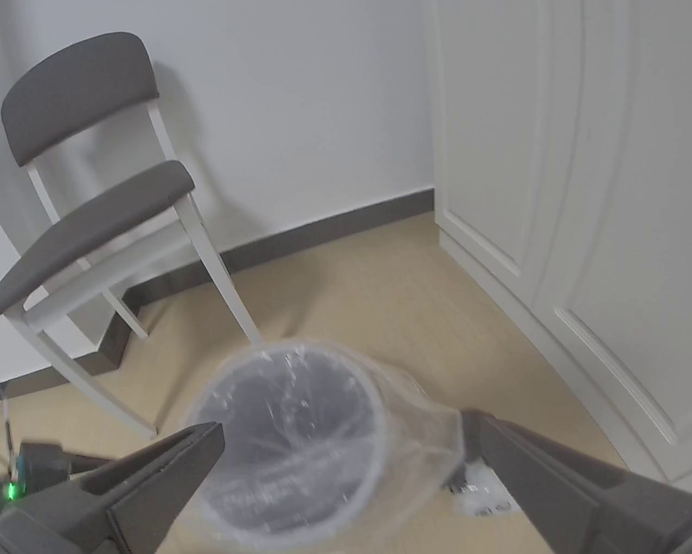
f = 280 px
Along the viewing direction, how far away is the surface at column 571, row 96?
Approximately 0.270 m.

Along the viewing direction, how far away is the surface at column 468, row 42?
Approximately 0.400 m.

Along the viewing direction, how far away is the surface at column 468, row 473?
Approximately 0.317 m.

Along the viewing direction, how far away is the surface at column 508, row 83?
Approximately 0.365 m.

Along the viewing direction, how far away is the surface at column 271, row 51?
Approximately 0.612 m.

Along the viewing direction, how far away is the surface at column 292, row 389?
Approximately 0.354 m.

